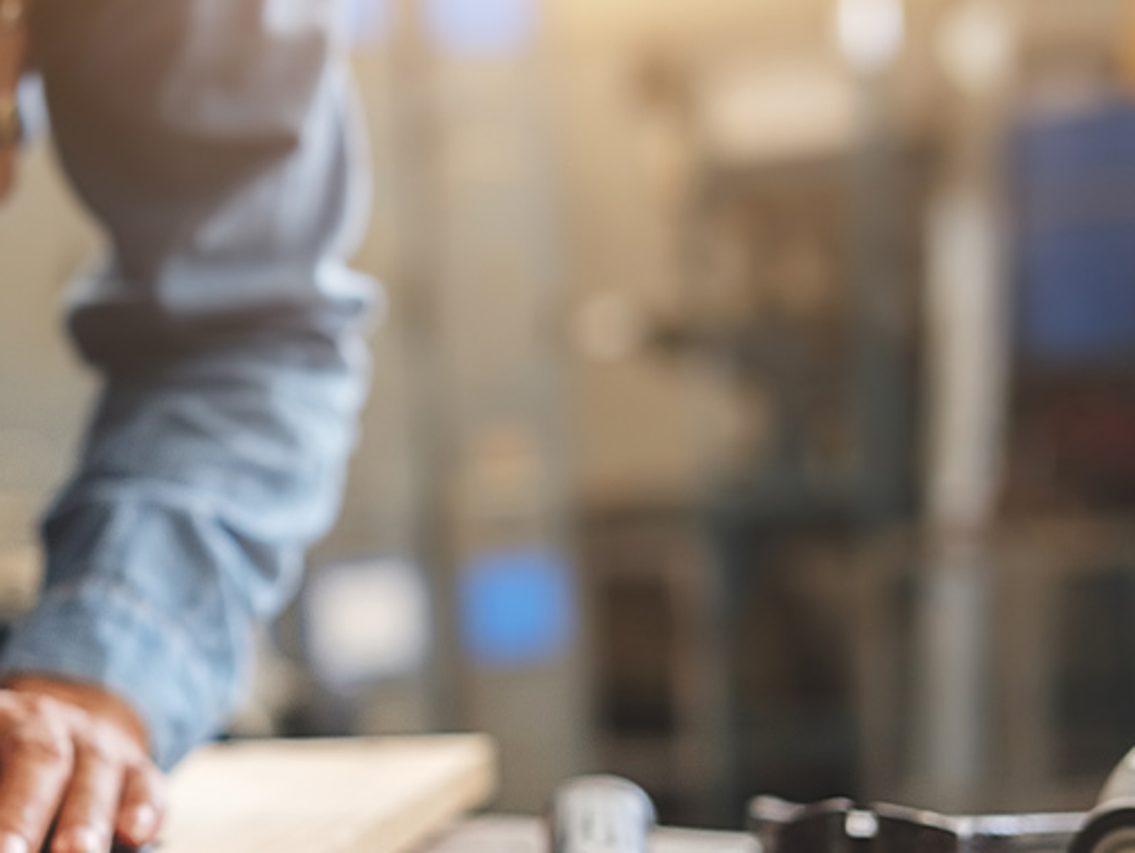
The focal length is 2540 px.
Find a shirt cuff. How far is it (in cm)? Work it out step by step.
Location: (122, 661)
Opposite edges: (32, 609), (220, 719)
Span in pixels = √((220 − 32)² + (719 − 609)²) = 218 px
Physical span ≈ 7.0 cm
Depth = focal length × physical span ÷ span in pixels = 2540 × 7.0 ÷ 218 = 81.6 cm
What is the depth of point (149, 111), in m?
0.900
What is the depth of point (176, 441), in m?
0.880
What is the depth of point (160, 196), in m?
0.927
